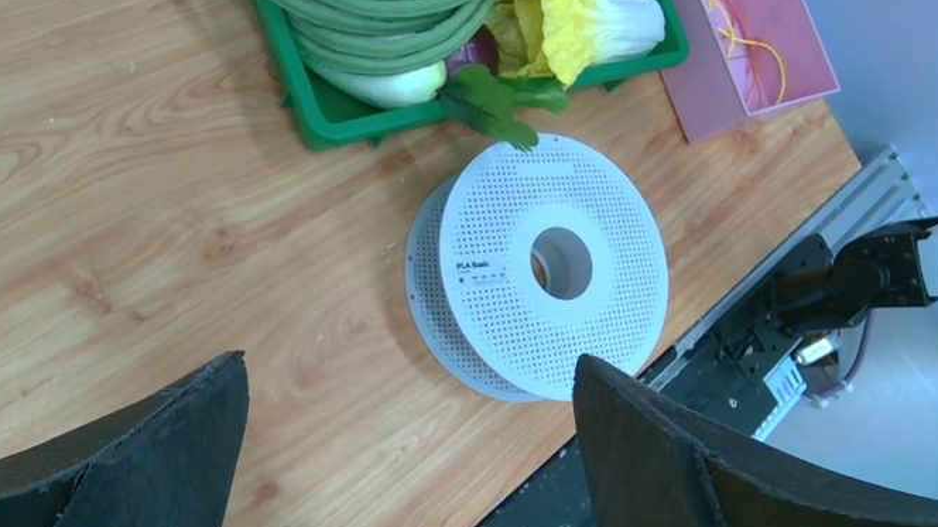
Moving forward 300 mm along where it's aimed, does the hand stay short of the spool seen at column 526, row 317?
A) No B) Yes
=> A
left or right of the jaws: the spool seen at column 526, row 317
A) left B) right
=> B
